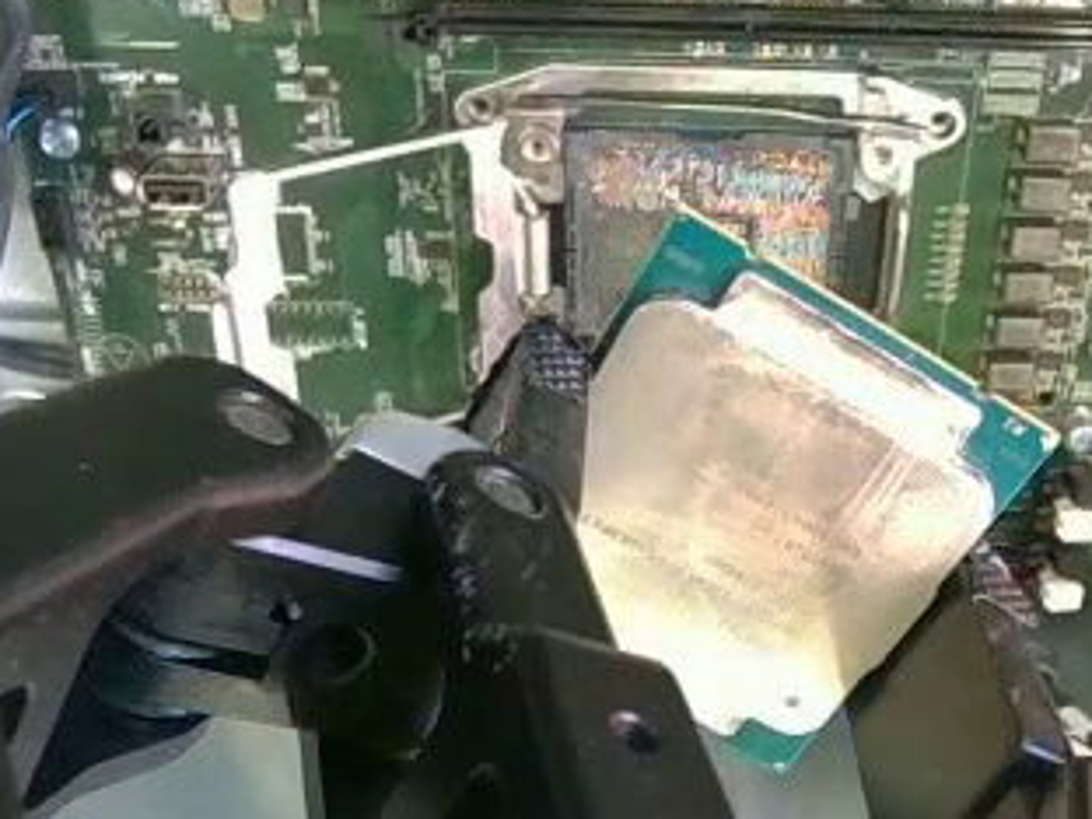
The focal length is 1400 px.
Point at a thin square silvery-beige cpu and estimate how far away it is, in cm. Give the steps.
Location: (820, 505)
Edge pixels: (589, 394), (926, 608)
Span in the image = sqrt((926 - 589)^2 + (608 - 394)^2) = 399 px
True span ≈ 4.0 cm
Distance from the camera = focal length * true span / span in the image = 1400 * 4.0 / 399 = 14.0 cm
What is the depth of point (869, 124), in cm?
27.8
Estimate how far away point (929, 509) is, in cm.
13.6
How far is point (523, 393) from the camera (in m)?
0.139
